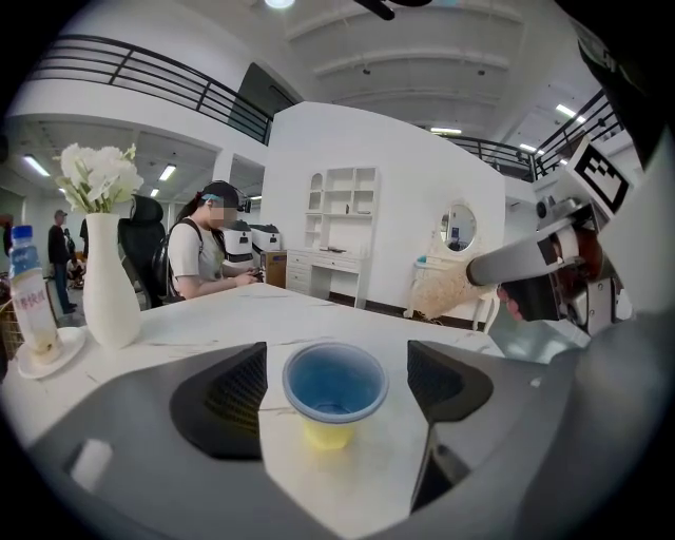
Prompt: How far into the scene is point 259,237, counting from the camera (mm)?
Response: 2231 mm

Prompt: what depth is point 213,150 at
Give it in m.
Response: 1.906 m

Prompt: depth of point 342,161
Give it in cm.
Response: 215.3 cm

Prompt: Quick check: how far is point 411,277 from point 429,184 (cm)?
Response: 125.2 cm

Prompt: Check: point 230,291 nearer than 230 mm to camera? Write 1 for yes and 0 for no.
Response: 0

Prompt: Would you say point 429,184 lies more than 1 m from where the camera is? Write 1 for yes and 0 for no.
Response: 1

